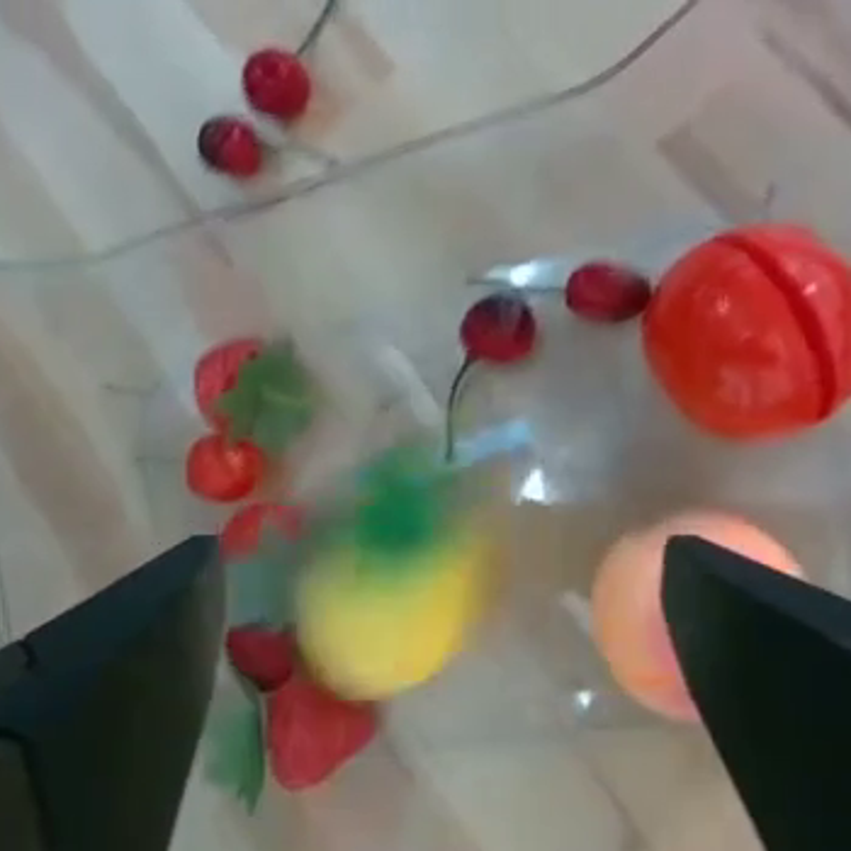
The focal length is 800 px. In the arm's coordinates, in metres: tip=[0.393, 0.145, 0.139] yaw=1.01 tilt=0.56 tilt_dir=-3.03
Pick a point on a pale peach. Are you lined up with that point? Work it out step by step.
Pale peach: at (638, 609)
Going straight down, the gripper lands at: (596, 524)
Gap right in the picture ≈ 0.015 m
Gap up in the picture ≈ -0.018 m
Picture right, in the arm's axes = (cos(yaw), sin(yaw)) = (cos(1.01), sin(1.01)) = (0.532, 0.847)
Picture up, in the arm's axes = (-sin(yaw), cos(yaw)) = (-0.847, 0.532)
Move = gap right × picture right + gap up × picture up = 0.015 × (0.532, 0.847) + (-0.018) × (-0.847, 0.532) = (0.023, 0.003) m
Goal = tip + move = (0.393, 0.145) + (0.023, 0.003) = (0.416, 0.148) m
Length of the move = √(0.023² + 0.003²) = 0.023 m
Lined up (within 0.02 m)? 0.023 ≥ 0.02, so no
